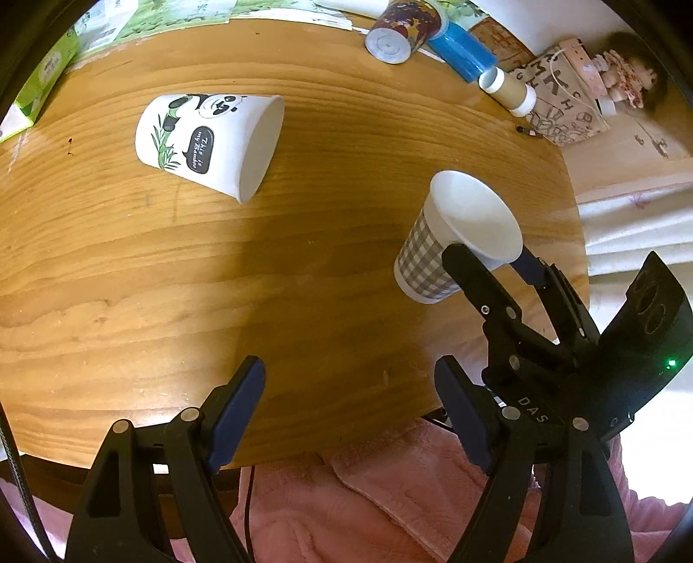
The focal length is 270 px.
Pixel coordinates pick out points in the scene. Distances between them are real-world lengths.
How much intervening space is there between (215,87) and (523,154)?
446mm

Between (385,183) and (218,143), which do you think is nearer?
(218,143)

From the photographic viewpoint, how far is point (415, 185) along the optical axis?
233 millimetres

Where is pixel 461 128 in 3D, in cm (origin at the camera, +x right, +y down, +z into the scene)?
(14.6, -20.5, 27.0)

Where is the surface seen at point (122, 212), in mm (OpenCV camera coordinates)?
(-165, -57, 138)

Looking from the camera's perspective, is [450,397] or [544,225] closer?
[450,397]

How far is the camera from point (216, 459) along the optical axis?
62 millimetres

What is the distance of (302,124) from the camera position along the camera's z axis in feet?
0.634

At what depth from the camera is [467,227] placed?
0.140 metres

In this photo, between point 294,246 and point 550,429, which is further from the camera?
point 294,246

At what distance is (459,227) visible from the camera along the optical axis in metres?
0.136

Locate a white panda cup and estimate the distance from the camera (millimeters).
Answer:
(203, 138), 111 millimeters

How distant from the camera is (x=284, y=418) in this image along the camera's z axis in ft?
0.595

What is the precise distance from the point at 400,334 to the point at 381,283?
4.7 centimetres

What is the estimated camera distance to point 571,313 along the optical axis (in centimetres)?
13.3

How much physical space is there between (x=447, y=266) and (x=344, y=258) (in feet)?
0.293

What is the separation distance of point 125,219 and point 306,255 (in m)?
0.144

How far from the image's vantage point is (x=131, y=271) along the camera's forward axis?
0.142 m
